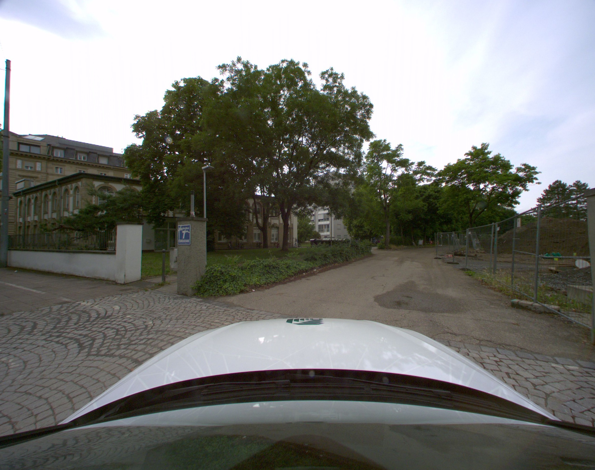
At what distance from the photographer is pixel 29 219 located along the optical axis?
28638 millimetres

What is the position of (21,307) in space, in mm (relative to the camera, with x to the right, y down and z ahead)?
(-6144, 1594, 4889)

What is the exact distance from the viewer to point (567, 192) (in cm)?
5884

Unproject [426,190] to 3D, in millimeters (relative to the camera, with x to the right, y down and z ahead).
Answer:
(21248, -7271, 37991)

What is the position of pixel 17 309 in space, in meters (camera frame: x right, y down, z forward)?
(-6.13, 1.60, 4.80)

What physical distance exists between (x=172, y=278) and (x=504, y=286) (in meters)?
10.2

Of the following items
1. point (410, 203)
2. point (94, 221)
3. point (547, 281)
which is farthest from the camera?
point (410, 203)

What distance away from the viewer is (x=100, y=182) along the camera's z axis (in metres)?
22.5

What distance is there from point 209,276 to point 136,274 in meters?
3.21

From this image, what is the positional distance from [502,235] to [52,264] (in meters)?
17.0

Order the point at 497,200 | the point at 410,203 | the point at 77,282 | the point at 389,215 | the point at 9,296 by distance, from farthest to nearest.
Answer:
the point at 389,215
the point at 410,203
the point at 497,200
the point at 77,282
the point at 9,296

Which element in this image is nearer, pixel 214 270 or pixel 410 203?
pixel 214 270

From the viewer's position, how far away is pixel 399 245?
105ft

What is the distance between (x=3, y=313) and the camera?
14.8 feet

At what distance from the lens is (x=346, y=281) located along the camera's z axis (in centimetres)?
740

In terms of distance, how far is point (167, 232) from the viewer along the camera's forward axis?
24225mm

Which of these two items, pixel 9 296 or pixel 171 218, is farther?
pixel 171 218

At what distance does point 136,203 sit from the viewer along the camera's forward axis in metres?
18.4

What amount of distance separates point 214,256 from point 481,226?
15147mm

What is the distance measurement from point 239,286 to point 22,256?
13.7 metres

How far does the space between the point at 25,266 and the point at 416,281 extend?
18.0m

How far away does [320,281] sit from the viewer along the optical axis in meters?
7.43

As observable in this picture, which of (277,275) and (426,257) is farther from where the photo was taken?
(426,257)
